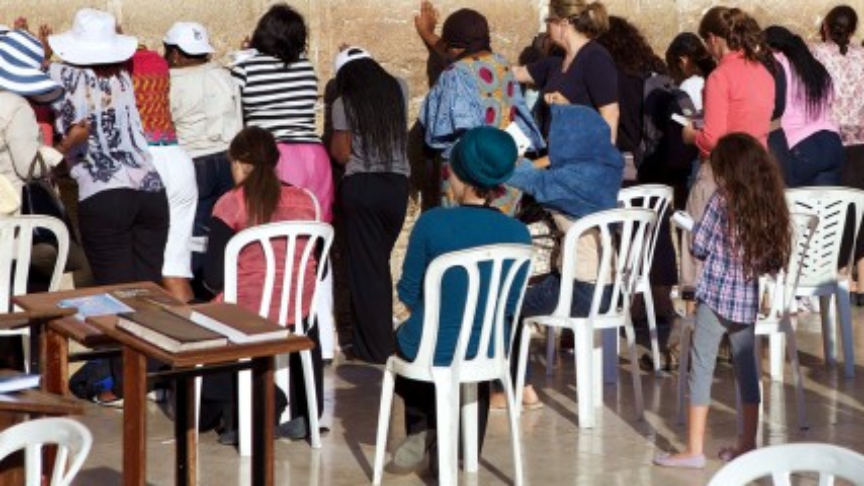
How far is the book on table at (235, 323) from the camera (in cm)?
528.7
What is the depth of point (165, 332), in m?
5.043
